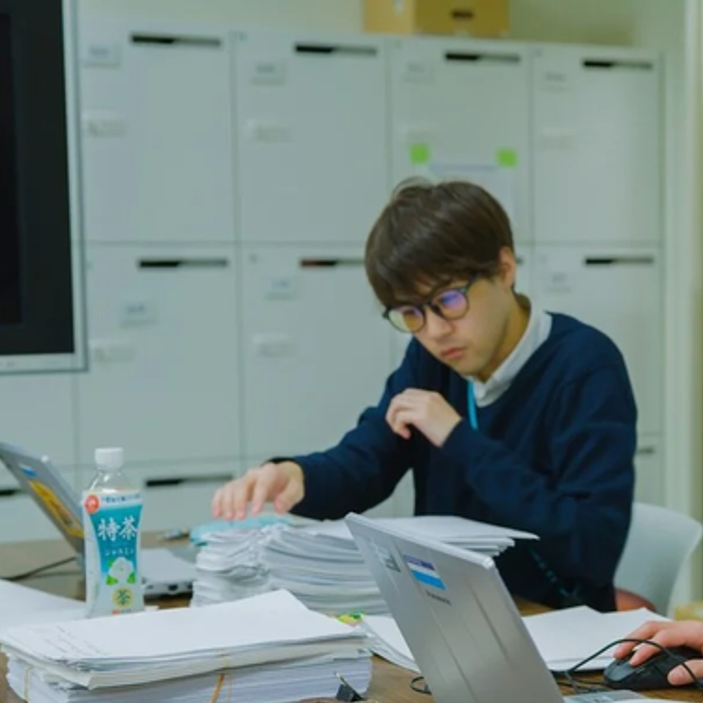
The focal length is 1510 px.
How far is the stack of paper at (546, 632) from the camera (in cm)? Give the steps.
Opposite edges: (366, 631), (665, 619)
Actual size ≈ 35.5 cm
Apparent size = sqrt((665 - 366)^2 + (631 - 619)^2) = 299 px
Distance from the camera = focal length * actual size / apparent size = 1510 * 35.5 / 299 = 179.3 cm
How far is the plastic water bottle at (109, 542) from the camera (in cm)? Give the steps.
Opposite edges: (111, 447), (113, 614)
Actual size ≈ 20.7 cm
Apparent size = sqrt((113 - 111)^2 + (614 - 447)^2) = 167 px
Distance from the camera = focal length * actual size / apparent size = 1510 * 20.7 / 167 = 187.2 cm
